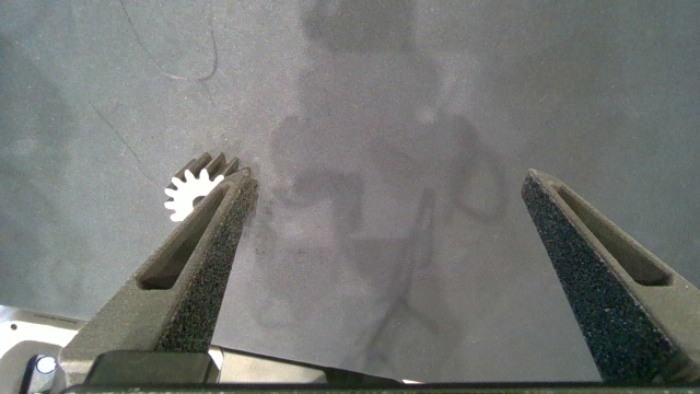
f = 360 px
Question: Range to pixel 497,372?
Answer: 33.2 cm

Question: What's the z-distance of pixel 106,107 from the camera?
Answer: 22.2 cm

Question: Of pixel 293,53 and pixel 156,337, which one is farther from the camera?
Answer: pixel 293,53

Question: I want the one farther from the camera, pixel 51,72 or pixel 683,240.
Answer: pixel 683,240

Question: How far into the scene is pixel 96,138, counting from the camera?
Answer: 23.1 cm

